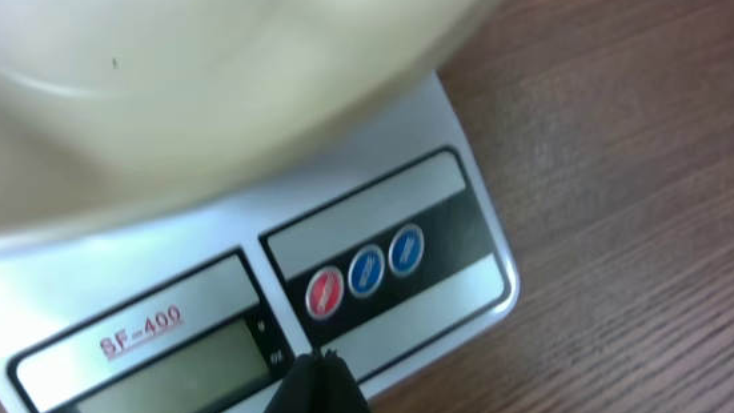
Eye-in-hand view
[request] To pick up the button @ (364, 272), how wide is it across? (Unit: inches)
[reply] Approx. 0.4 inches.
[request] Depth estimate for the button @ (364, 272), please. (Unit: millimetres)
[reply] Approx. 133 millimetres.
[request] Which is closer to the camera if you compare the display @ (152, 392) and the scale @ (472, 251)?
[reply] The display.
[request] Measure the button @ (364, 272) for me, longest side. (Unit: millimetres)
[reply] Approx. 16 millimetres.
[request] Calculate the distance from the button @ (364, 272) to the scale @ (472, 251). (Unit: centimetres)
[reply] Approx. 3.7 centimetres.
